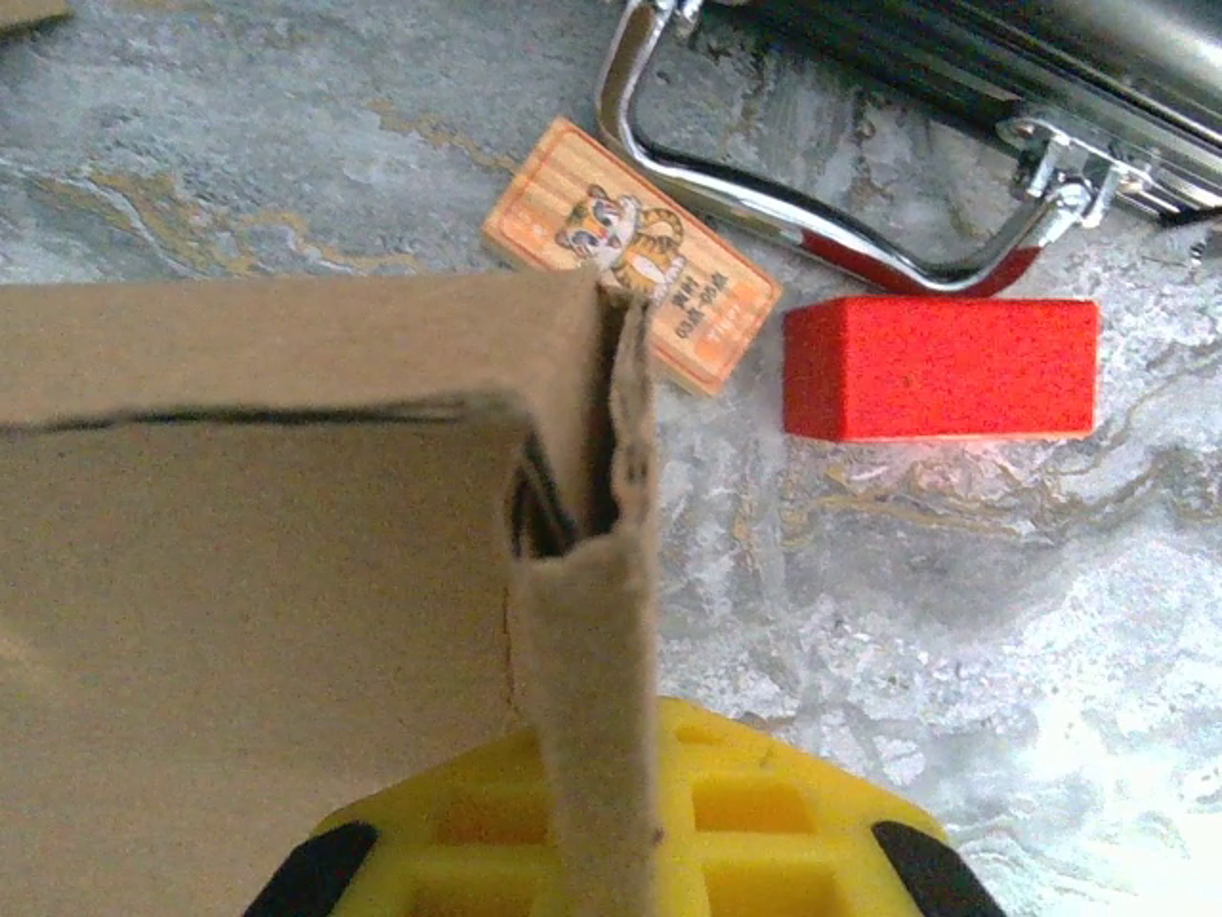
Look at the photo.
Teleop here, how wide is the red block at pixel (881,367) so I can set the jaws?
1) 9 millimeters
2) 16 millimeters
3) 51 millimeters
4) 28 millimeters
4
Estimate the physical length of the red block at pixel (881,367) from the picture.
1) 46 millimeters
2) 65 millimeters
3) 32 millimeters
2
Range to the red block at pixel (881,367)?
1) 150 millimeters
2) 286 millimeters
1
distance from camera to the small tiger card at pixel (575,209)?
1) 76 millimeters
2) 151 millimeters
3) 54 millimeters
4) 107 millimeters
2
Taking depth into account, what's the distance between the small tiger card at pixel (575,209) and the red block at pixel (881,367)?
1) 70 millimeters
2) 18 millimeters
3) 28 millimeters
4) 44 millimeters
1
